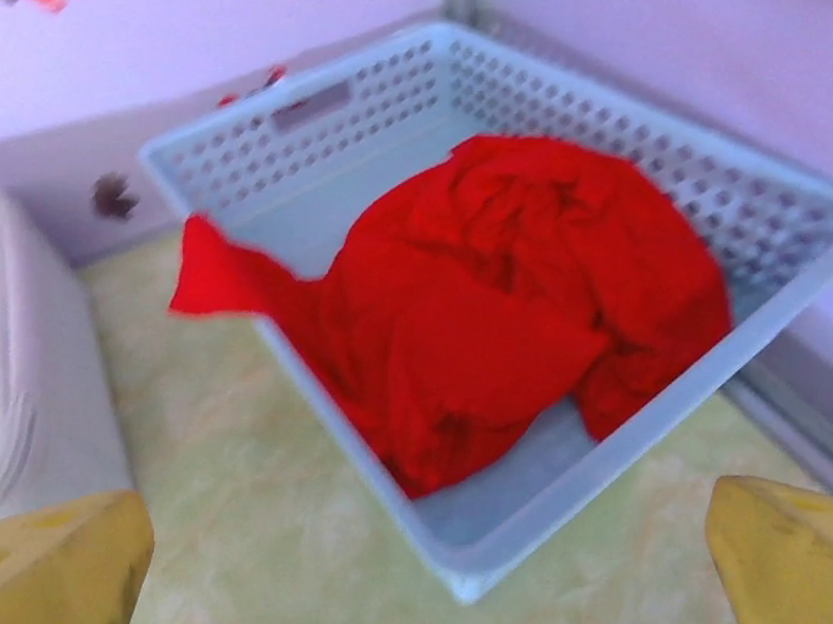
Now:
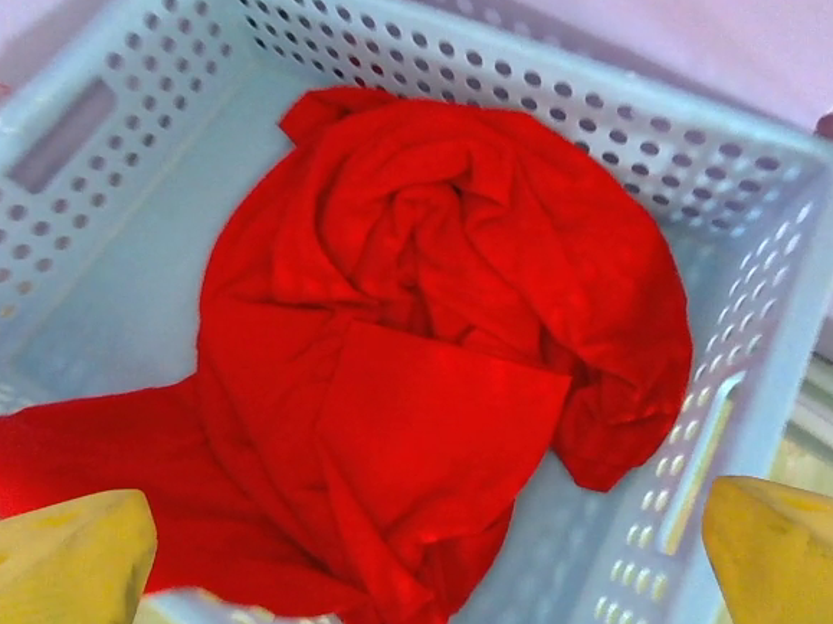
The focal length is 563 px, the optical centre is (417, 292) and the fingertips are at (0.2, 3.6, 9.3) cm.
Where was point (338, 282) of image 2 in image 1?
[452, 230]
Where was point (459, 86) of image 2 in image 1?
[587, 139]
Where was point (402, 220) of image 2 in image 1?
[513, 198]
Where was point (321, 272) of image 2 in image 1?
[443, 221]
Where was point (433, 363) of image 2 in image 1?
[501, 306]
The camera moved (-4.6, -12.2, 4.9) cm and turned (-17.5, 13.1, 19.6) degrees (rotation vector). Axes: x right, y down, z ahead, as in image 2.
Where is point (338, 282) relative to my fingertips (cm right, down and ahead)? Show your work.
Match in image 1: (452, 230)
Lens distortion: small
Corrected for the turn = (452, 230) rotated by (17.5, -13.1, -19.6) degrees = (264, 58)
Disparity in y = 58 - 282 = -224 px
Pixels from centre = 58 - 292 = -234 px
Depth = (focal length * move down - pixels from centre * move ahead) / disparity = (563 * (-12.2) - (-234) * 4.9) / (-224) = (-6868.6 - (-1146.6)) / (-224) = -5722 / (-224) = 25.5 cm
Right of the camera = (x - centre x) * depth / focal length = (338 - 417) * 25.5 / 563 = -3.6 cm
Down from the camera = (y - centre y) * depth / focal length = (282 - 292) * 25.5 / 563 = -0.5 cm
Offset = (right, down, depth) - fingertips = (-3.6, -0.5, 25.5) - (0.2, 3.6, 9.3) = (-3.8, -4.1, 16.2) cm
If I closed now, would that point be between the fingertips? no
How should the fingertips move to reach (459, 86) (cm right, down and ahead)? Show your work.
Match in image 1: (587, 139)
Lens distortion: small
Corrected for the turn = (587, 139) rotated by (17.5, -13.1, -19.6) degrees = (371, -92)
Disparity in y = -92 - 86 = -178 px
Pixels from centre = -92 - 292 = -384 px
Depth = (focal length * move down - pixels from centre * move ahead) / disparity = (563 * (-12.2) - (-384) * 4.9) / (-178) = (-6868.6 - (-1881.6)) / (-178) = -4987 / (-178) = 28.0 cm
Right of the camera = (x - centre x) * depth / focal length = (459 - 417) * 28.0 / 563 = 2.1 cm
Down from the camera = (y - centre y) * depth / focal length = (86 - 292) * 28.0 / 563 = -10.2 cm
Offset = (right, down, depth) - fingertips = (2.1, -10.2, 28.0) - (0.2, 3.6, 9.3) = (1.9, -13.8, 18.7) cm
If I closed now, would that point be between the fingertips? no
